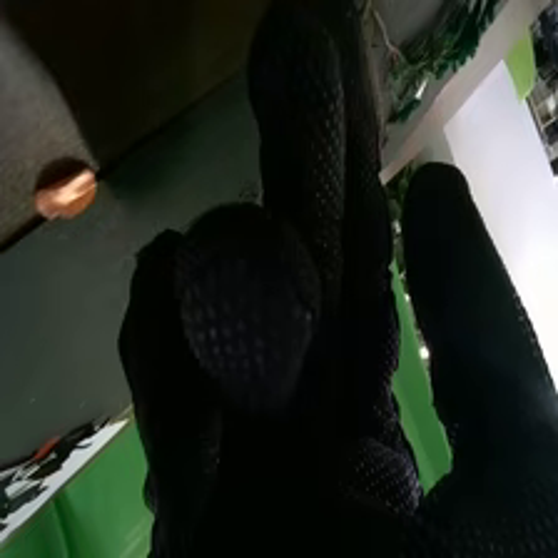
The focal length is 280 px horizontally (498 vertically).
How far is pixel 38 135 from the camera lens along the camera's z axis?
0.069 metres

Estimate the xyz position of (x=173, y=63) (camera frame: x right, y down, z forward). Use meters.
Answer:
(-0.031, -0.035, 0.081)

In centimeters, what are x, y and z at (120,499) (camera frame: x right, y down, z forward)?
(-66.6, 51.8, 115.5)

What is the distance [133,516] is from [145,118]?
1.338 m

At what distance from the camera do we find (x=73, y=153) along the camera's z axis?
79 millimetres

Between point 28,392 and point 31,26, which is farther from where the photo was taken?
point 28,392

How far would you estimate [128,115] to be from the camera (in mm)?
83

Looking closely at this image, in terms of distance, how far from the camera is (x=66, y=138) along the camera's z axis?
0.074 m

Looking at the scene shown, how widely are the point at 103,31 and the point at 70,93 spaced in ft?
0.043

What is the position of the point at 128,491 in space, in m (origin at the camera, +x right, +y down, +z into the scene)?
(-0.638, 0.504, 1.161)

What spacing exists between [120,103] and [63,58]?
1.7 cm

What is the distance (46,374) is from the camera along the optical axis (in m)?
0.155

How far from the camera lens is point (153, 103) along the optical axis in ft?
0.280

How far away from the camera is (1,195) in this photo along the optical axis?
73 millimetres

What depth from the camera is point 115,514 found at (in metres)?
1.145

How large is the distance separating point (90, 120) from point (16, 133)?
15 mm

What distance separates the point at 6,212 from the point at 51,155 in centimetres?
1.7

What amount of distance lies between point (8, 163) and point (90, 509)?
1401mm

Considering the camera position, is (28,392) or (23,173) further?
(28,392)

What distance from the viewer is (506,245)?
2.392 m
